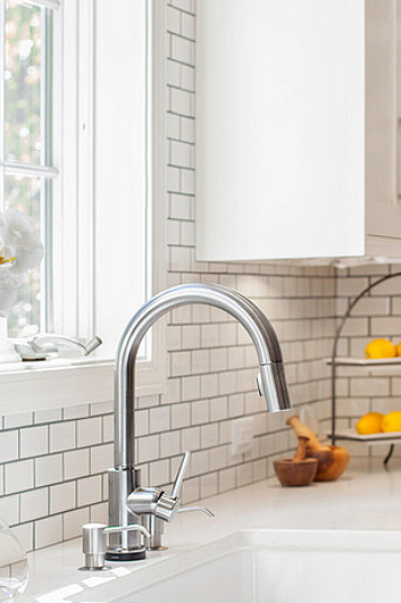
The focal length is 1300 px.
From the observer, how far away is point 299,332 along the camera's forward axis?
12.1 ft

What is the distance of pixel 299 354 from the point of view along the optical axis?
3677mm

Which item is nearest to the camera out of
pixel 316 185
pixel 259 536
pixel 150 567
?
pixel 150 567

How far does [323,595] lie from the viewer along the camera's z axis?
7.95ft

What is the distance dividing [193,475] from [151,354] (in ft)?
1.10

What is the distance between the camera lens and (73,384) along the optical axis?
8.10 ft

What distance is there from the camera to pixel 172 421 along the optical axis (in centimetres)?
288

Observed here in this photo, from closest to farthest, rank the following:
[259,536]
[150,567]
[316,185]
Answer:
[150,567] < [259,536] < [316,185]

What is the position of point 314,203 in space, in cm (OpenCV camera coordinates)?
(26, -22, 295)

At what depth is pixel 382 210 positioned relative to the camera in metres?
3.04

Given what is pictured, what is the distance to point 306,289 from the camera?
3734mm

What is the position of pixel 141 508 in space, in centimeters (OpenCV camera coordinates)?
(-10, 36, 225)

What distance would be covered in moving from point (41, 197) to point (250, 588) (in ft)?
3.02

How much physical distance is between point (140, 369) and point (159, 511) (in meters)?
0.54

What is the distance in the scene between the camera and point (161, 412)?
2834mm

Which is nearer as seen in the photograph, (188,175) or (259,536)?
(259,536)

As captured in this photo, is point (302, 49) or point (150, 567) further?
point (302, 49)

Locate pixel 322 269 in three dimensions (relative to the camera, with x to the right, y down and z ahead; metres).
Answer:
(0.37, -0.10, 3.91)

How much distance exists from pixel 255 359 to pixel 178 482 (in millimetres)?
1050

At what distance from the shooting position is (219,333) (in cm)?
312

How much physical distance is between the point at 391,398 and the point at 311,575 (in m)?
1.55

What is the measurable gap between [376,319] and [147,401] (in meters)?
1.34

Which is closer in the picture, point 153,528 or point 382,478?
point 153,528
